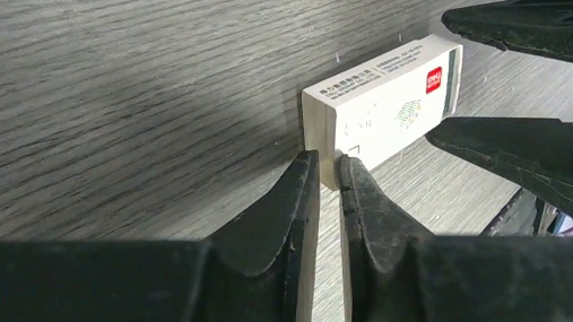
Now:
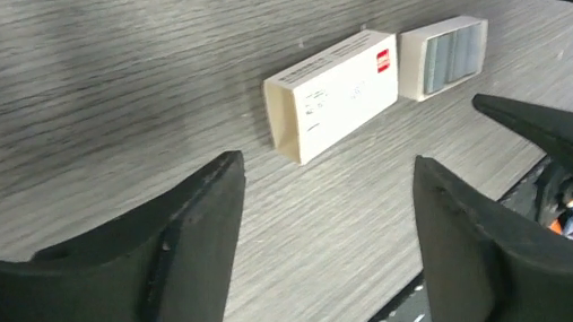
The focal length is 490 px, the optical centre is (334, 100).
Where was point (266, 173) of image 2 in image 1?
hidden
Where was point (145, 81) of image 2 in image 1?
[169, 114]
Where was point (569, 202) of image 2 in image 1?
hidden
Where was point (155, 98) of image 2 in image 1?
[180, 133]
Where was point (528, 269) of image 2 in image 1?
on the gripper
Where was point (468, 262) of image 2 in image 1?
on the gripper
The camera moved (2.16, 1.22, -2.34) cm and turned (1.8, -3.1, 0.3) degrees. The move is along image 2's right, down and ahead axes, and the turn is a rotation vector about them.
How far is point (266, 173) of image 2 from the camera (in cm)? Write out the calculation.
In image 1: hidden, so can't triangulate
Depth by eye ≈ 18.3 cm
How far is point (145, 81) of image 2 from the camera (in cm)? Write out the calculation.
In image 1: (169, 114)
Lens distortion: small
With the camera's turn undone = (169, 114) rotated by (-1.8, 3.1, -0.3) degrees = (198, 130)
Parallax in x = 198 − 145 = 53 px
Pixels from centre = 198 − 334 = -136 px
Depth = (focal length × move right − pixels from centre × move ahead) / parallax = (490 × 2.16 − (-136) × (-2.34)) / 53 = (1058.4 − 318.24) / 53 = 740.16 / 53 = 14.0 cm
